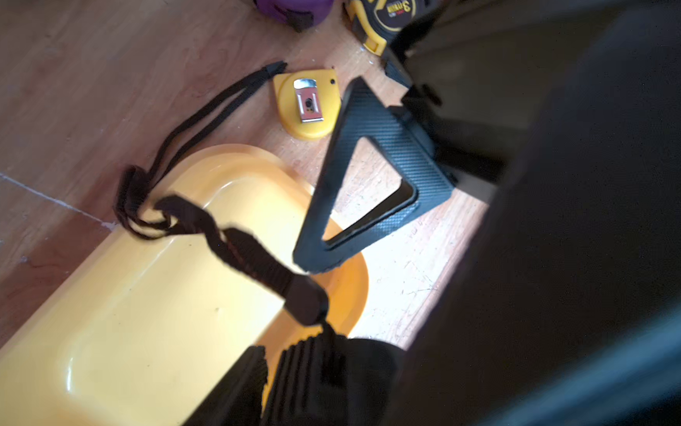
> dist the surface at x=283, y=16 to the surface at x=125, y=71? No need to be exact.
5 inches
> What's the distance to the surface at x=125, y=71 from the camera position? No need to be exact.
8 inches
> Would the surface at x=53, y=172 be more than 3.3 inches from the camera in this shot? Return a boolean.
true
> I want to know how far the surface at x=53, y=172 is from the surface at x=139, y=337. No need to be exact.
5 inches
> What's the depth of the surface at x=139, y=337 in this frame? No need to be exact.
9 inches
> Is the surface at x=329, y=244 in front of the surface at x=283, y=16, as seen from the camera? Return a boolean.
true
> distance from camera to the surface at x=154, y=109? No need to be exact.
8 inches
